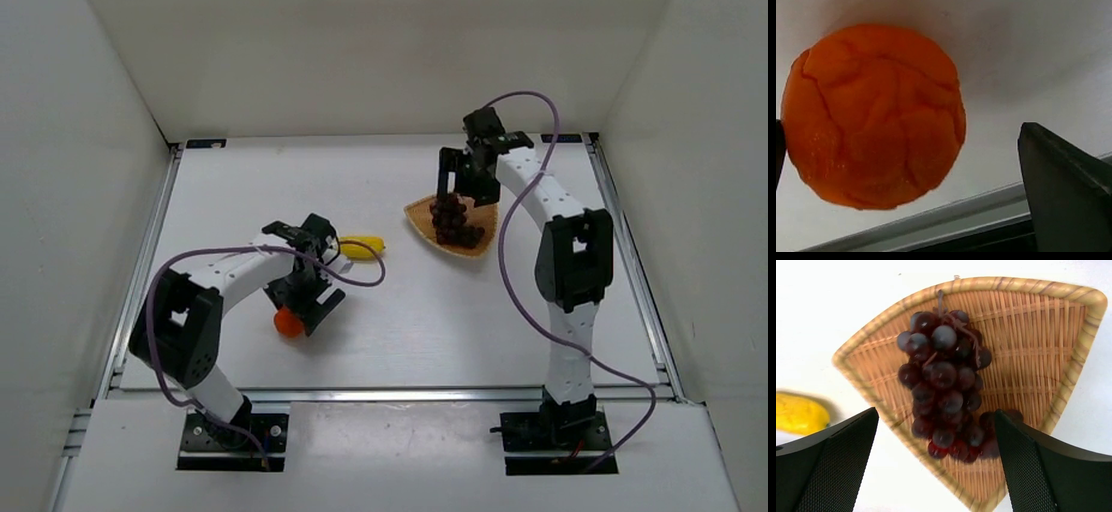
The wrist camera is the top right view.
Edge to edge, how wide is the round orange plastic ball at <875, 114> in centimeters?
6.4 cm.
